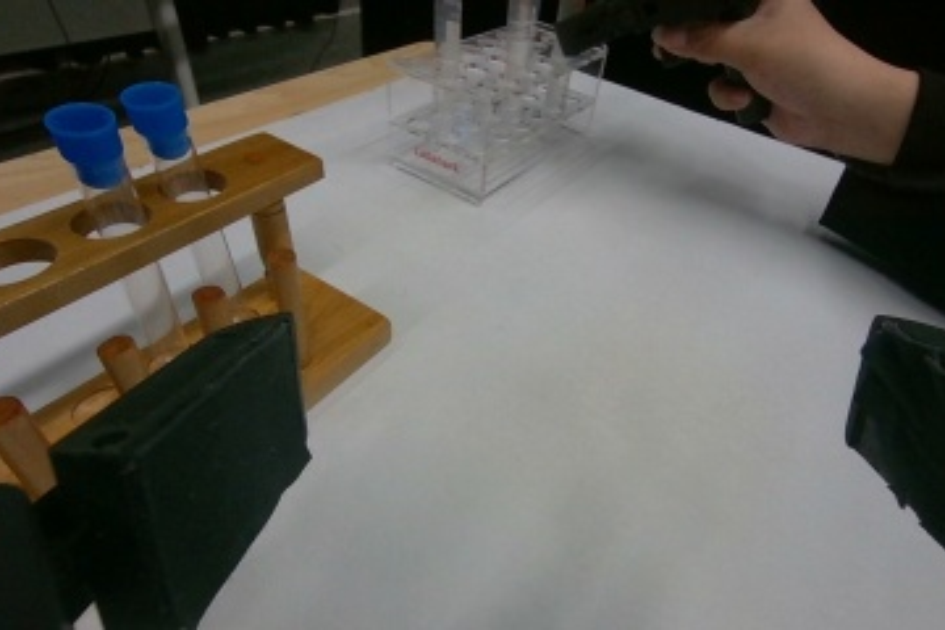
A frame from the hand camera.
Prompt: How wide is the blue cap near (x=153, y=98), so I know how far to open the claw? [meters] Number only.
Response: 0.014

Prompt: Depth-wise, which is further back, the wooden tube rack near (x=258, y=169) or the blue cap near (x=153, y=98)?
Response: wooden tube rack

